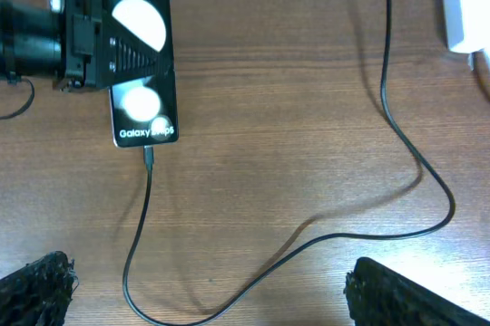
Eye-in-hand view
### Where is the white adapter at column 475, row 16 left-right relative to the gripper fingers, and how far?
0.276 m to the right

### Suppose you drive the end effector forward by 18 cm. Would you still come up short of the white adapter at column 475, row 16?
Yes

